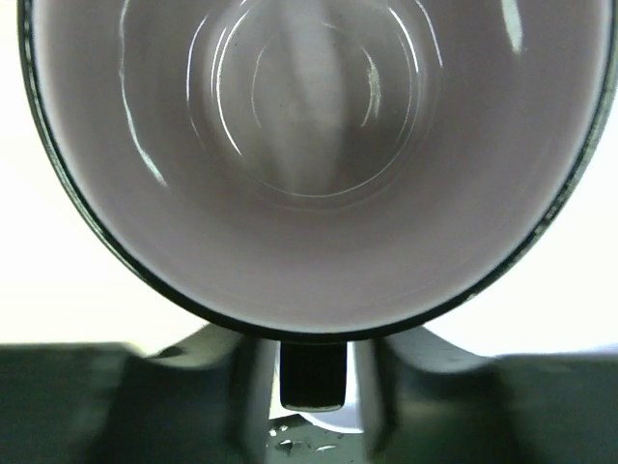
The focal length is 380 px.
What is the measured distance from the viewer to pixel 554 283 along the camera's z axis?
0.540 ft

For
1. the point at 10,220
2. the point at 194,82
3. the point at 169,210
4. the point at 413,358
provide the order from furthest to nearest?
the point at 10,220 → the point at 194,82 → the point at 169,210 → the point at 413,358

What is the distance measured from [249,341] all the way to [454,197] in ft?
0.21

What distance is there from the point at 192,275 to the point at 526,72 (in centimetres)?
8.6

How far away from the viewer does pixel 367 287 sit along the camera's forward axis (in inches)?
3.55

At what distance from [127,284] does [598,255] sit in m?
0.20

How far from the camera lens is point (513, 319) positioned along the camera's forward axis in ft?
0.56

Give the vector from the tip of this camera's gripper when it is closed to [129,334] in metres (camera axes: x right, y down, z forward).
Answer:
(-0.086, 0.028, 0.024)

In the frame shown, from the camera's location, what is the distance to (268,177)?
0.14m

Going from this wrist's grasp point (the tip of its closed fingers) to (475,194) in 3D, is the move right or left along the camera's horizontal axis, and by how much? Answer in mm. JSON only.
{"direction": "right", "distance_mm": 39}

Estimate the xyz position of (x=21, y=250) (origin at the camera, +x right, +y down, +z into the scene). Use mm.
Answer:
(-124, 8, 158)

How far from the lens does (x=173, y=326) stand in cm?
17.2

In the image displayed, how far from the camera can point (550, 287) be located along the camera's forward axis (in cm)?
16.5

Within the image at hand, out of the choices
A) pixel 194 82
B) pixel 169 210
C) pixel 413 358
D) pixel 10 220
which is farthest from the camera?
pixel 10 220

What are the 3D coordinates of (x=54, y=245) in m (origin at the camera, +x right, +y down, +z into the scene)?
(-0.109, 0.005, 0.157)

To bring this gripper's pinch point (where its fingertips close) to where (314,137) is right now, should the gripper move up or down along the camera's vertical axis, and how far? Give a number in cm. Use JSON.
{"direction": "up", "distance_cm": 5.4}

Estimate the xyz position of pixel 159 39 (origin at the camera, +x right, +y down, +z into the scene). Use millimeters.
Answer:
(-42, -53, 103)

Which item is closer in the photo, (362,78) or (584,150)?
(584,150)

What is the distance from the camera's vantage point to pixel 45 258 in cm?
15.9

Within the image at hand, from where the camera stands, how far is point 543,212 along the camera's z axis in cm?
7.4

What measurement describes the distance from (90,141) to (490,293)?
0.16 meters

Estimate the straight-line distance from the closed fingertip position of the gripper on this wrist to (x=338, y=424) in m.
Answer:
0.08

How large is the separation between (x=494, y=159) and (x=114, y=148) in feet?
0.29

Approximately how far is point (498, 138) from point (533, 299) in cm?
10.7

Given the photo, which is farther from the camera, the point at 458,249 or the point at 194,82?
the point at 194,82

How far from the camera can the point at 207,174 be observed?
11.6 cm

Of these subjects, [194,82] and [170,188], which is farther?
[194,82]
